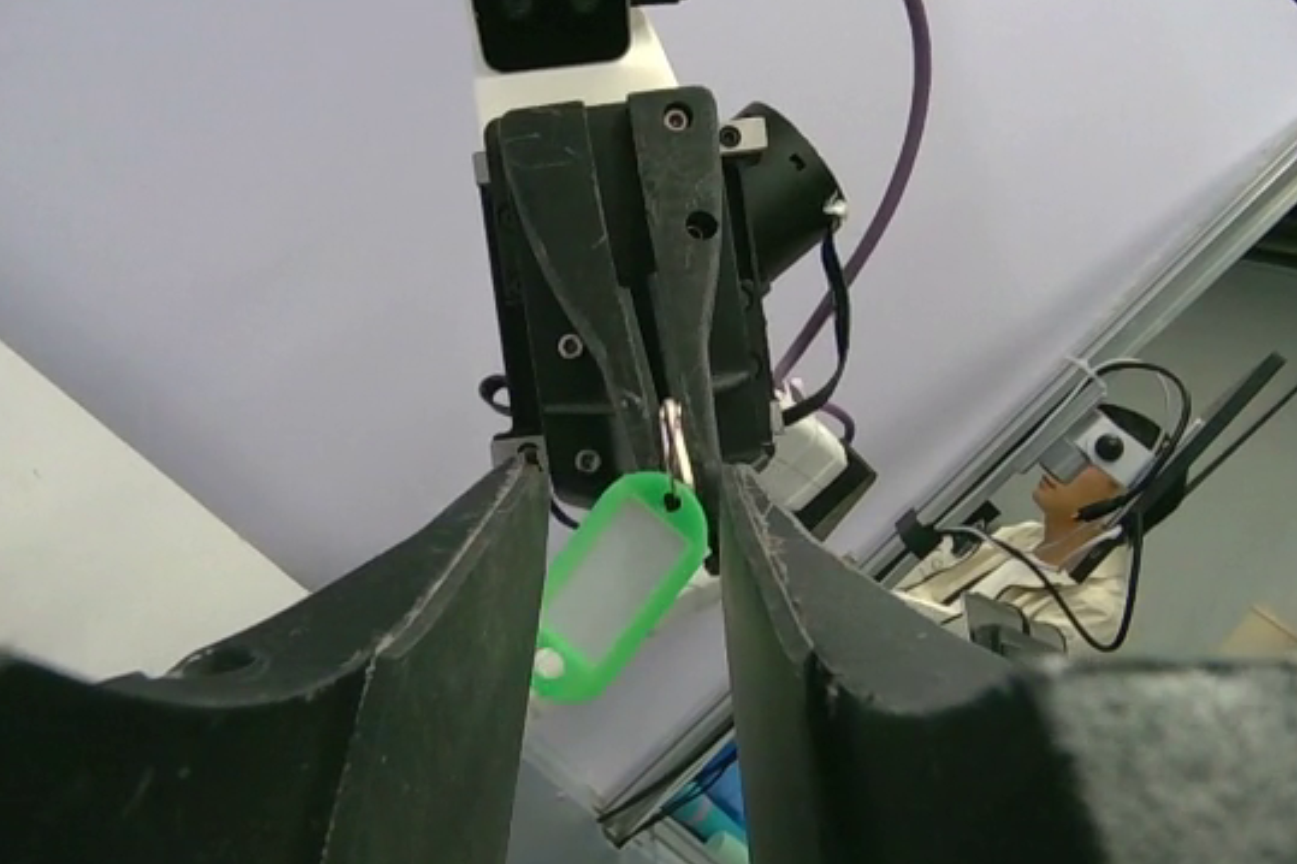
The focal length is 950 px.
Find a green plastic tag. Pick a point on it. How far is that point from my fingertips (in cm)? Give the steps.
Where the fingertips would meet: pixel (627, 478), depth ~ 14.9 cm
Green plastic tag: pixel (605, 588), depth ~ 16.6 cm
Ahead = object depth - fingertip depth = 16.6 - 14.9 = 1.7 cm
Right of the fingertips ~ -0.5 cm
Down from the fingertips ~ 2.1 cm
Straight-line distance = sqrt(ahead**2 + right**2 + down**2) = sqrt(1.7**2 + (-0.5)**2 + 2.1**2) = 2.7 cm
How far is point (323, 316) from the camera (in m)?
0.823
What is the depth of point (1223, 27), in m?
0.746
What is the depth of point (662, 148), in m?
0.235
